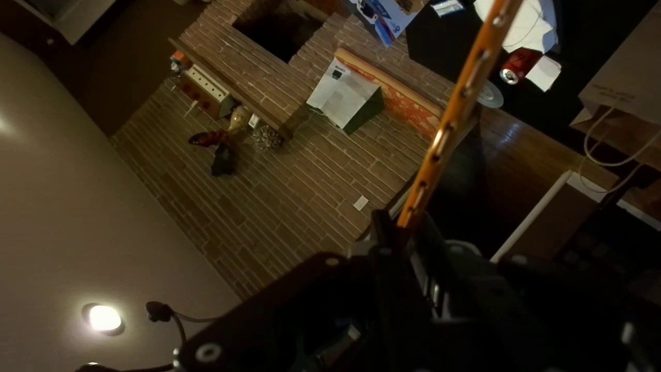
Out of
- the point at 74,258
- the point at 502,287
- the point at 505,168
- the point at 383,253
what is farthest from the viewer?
the point at 505,168

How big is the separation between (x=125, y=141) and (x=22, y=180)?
1.870 m

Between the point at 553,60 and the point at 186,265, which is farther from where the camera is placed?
the point at 186,265

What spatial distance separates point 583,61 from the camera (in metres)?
0.950

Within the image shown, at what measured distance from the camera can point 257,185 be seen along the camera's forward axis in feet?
11.288

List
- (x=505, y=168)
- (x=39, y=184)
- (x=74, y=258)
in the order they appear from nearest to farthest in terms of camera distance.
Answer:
(x=74, y=258) → (x=39, y=184) → (x=505, y=168)

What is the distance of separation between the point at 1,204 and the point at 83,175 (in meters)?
1.034

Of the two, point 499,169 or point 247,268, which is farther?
point 499,169

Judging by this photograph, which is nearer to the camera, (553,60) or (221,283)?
(553,60)

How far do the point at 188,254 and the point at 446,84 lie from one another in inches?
95.46

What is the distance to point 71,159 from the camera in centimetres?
288.3

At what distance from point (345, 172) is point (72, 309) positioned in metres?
2.149

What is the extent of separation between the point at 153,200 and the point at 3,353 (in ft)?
7.820

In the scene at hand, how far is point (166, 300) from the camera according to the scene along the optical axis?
225.7 cm

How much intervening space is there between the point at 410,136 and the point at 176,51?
2.572 meters

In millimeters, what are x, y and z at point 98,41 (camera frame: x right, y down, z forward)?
(-2705, -1705, 4371)

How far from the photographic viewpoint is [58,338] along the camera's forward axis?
1.437 meters

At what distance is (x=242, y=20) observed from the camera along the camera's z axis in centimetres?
383.3

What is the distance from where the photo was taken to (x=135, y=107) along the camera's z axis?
13.099ft

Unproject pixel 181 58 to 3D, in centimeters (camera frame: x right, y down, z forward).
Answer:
(-155.8, -133.2, 387.5)

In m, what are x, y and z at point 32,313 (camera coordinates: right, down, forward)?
(-1.146, 0.475, 1.442)

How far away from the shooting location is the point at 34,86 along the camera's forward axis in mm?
3590

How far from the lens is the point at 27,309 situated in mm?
1448
